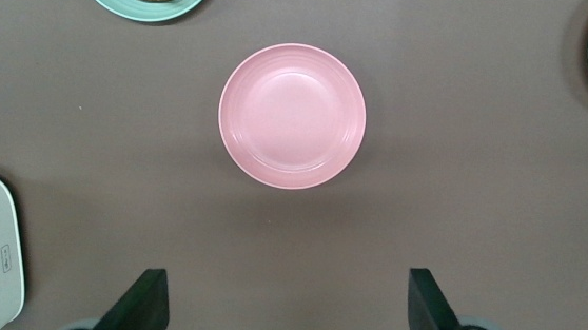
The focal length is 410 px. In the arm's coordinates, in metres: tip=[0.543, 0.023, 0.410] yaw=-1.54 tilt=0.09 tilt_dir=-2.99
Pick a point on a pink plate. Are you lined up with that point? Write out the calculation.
Pink plate: pixel (292, 111)
Going straight down, the gripper lands at: (304, 114)
Offset right in the image ≈ -0.017 m
Offset up in the image ≈ 0.005 m
Image right, in the arm's axes = (cos(yaw), sin(yaw)) = (cos(-1.54), sin(-1.54)) = (0.031, -1.000)
Image up, in the arm's axes = (-sin(yaw), cos(yaw)) = (1.000, 0.031)
Move = offset right × image right + offset up × image up = -0.017 × (0.031, -1.000) + 0.005 × (1.000, 0.031) = (0.004, 0.017) m
Target = tip + move = (0.543, 0.023) + (0.004, 0.017) = (0.547, 0.040) m
Distance to move = √(0.004² + 0.017²) = 0.017 m
Lined up (within 0.02 m)? 0.017 < 0.02, so yes
